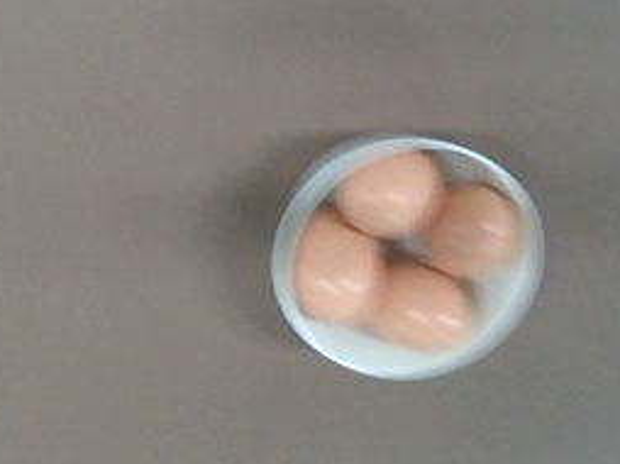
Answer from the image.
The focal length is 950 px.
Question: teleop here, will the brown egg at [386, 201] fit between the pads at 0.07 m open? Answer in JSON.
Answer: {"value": true}

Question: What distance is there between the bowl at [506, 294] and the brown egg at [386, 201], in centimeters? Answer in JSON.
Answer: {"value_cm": 8.7}

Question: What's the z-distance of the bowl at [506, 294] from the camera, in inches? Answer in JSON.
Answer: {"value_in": 17.9}

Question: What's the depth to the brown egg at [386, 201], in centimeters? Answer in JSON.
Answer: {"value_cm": 41.7}

